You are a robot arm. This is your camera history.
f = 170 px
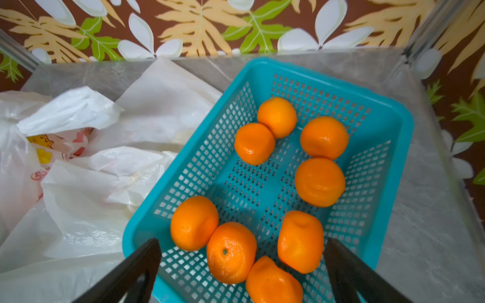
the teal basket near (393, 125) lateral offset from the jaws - 8.0 inches right.
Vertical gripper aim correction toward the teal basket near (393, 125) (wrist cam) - Up.
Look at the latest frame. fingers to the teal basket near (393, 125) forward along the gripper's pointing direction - 6.3 inches.
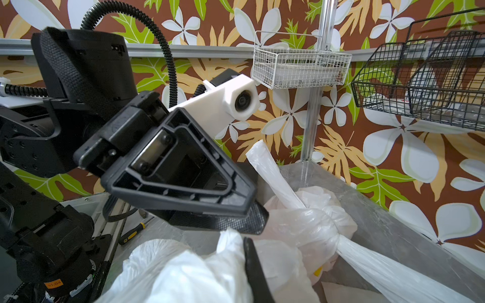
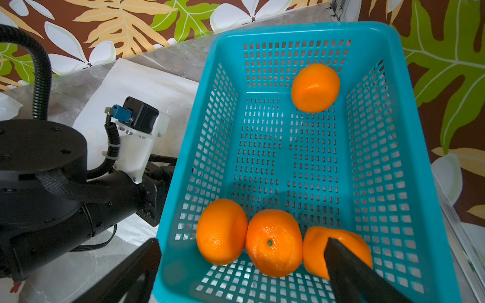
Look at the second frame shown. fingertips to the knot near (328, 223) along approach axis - 4.7 inches.
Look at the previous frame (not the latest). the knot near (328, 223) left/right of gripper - Right.
